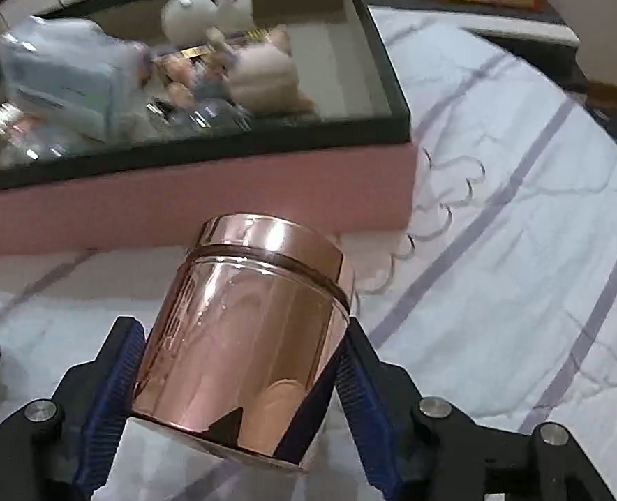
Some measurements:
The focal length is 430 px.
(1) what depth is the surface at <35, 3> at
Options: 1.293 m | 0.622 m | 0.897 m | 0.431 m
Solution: 0.897 m
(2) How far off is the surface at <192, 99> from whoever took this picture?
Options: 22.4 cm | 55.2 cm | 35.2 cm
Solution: 22.4 cm
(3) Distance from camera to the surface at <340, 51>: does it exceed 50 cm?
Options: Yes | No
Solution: No
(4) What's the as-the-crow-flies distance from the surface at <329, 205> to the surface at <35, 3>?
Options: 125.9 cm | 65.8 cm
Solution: 125.9 cm
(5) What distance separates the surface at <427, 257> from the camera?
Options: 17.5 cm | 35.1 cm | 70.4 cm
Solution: 17.5 cm
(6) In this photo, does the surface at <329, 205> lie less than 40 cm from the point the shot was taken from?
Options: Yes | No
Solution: Yes
